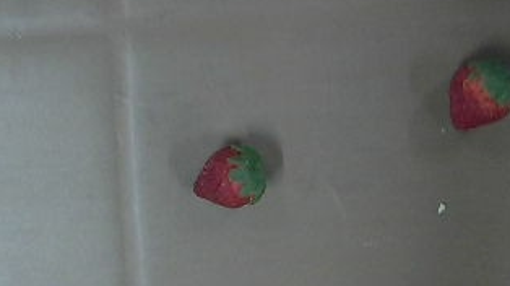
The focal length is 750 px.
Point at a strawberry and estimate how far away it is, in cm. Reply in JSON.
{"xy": [229, 181], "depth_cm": 36.7}
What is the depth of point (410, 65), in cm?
38.2
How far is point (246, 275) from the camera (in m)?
0.409
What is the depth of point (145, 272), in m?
0.409
